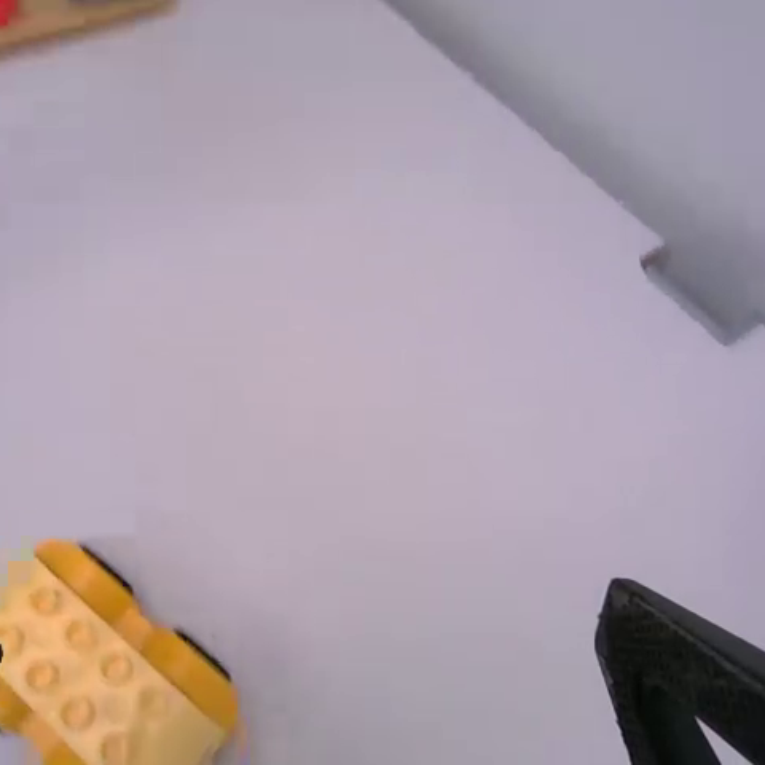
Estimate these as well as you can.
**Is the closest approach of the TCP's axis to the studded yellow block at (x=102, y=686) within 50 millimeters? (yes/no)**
no

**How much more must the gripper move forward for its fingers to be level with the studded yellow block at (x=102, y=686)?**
about 0.061 meters

